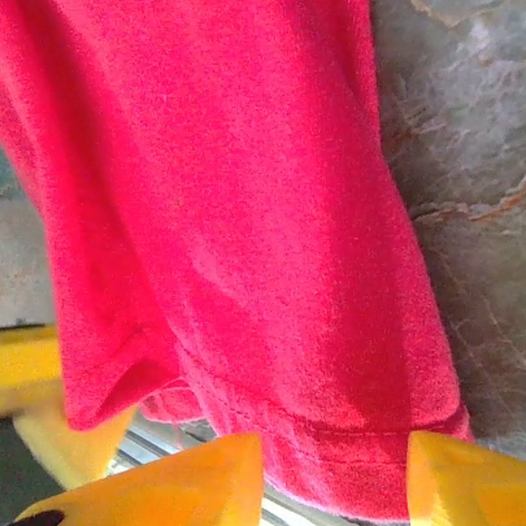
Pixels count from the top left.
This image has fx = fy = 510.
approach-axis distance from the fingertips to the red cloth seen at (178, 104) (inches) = 1.3
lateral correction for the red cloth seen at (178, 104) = left
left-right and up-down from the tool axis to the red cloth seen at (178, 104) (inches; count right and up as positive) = (-1.2, 2.3)
